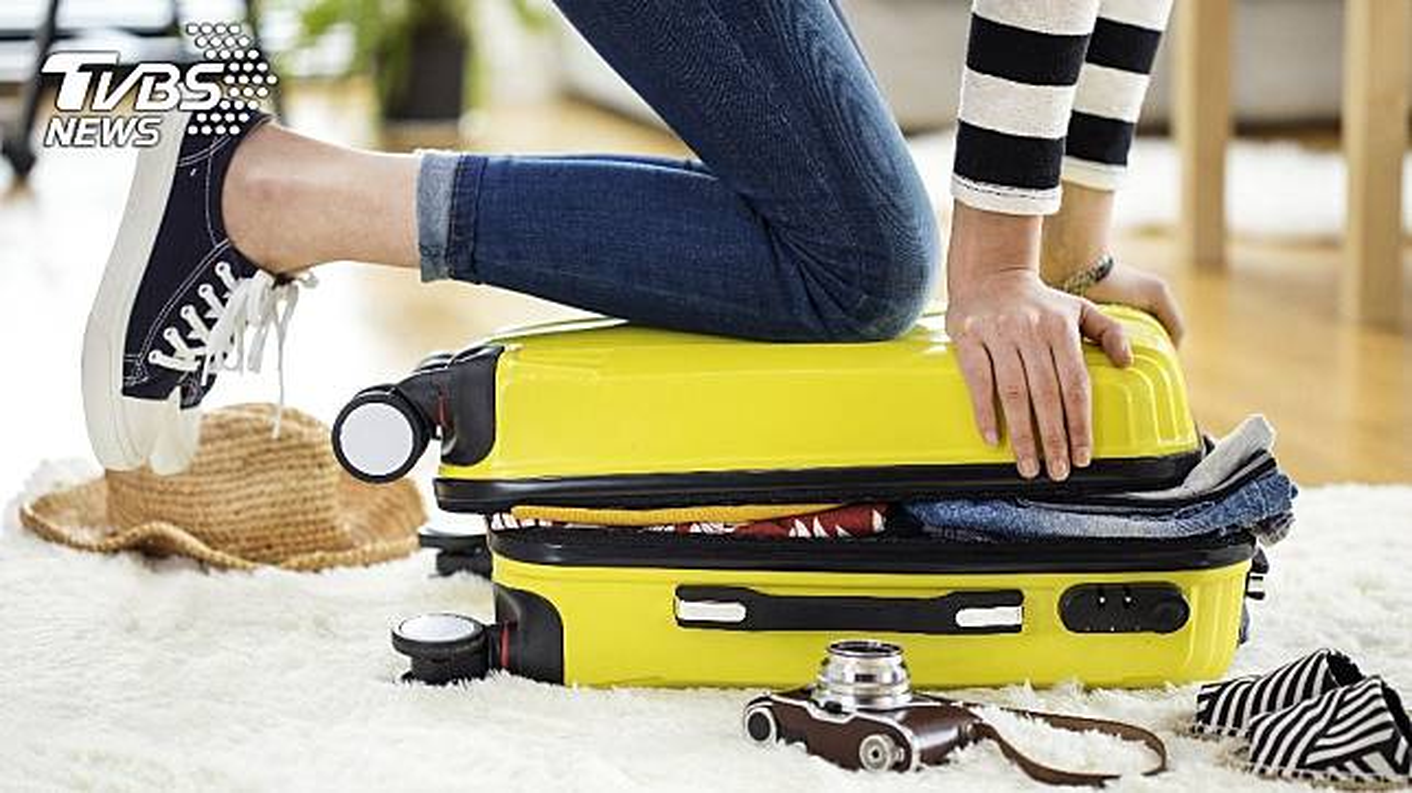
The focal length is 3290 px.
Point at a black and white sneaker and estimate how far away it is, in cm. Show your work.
Pixel: (172, 303)
Opposite edges: (137, 465), (207, 132)
Apparent size = √((207 − 137)² + (465 − 132)²) = 340 px
Real size ≈ 21.6 cm
Distance = focal length × real size / apparent size = 3290 × 21.6 / 340 = 209.0 cm
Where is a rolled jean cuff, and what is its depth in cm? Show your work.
Pixel: (448, 213)
Opposite edges: (446, 277), (448, 152)
Apparent size = √((448 − 446)² + (277 − 152)²) = 125 px
Real size ≈ 7.8 cm
Distance = focal length × real size / apparent size = 3290 × 7.8 / 125 = 205.3 cm
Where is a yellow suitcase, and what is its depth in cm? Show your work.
Pixel: (794, 454)
Opposite edges: (334, 441), (1248, 566)
Apparent size = √((1248 − 334)² + (566 − 441)²) = 923 px
Real size ≈ 54.0 cm
Distance = focal length × real size / apparent size = 3290 × 54.0 / 923 = 192.5 cm
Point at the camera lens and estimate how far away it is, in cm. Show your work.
Pixel: (862, 675)
Opposite edges: (816, 680), (906, 675)
Apparent size = √((906 − 816)² + (680 − 675)²) = 90 px
Real size ≈ 5.0 cm
Distance = focal length × real size / apparent size = 3290 × 5.0 / 90 = 182.8 cm
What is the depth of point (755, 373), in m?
1.928
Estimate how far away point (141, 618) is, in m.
2.078
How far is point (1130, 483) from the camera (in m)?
1.919
